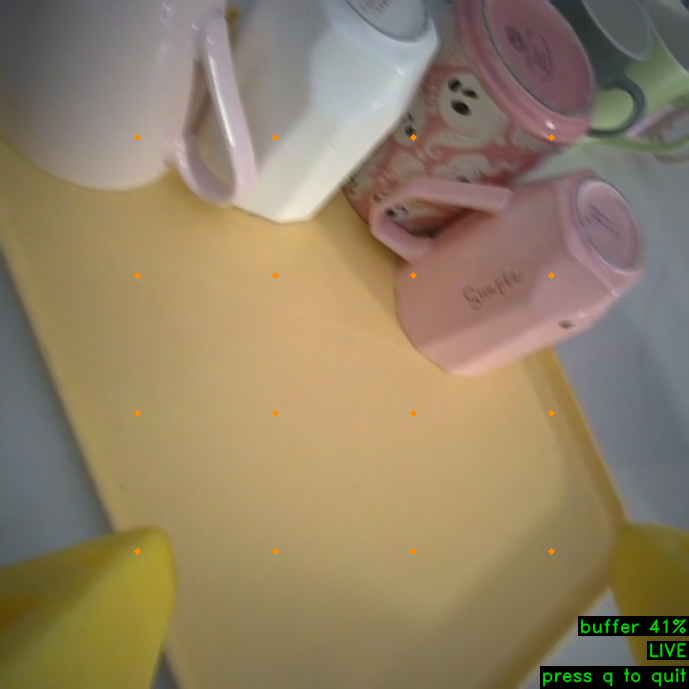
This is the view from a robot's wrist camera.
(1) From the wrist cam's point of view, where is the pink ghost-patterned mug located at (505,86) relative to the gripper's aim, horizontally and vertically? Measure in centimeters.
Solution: Right: 4.8 cm, up: 6.7 cm.
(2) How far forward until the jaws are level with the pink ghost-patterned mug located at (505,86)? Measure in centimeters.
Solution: Approximately 19.0 cm.
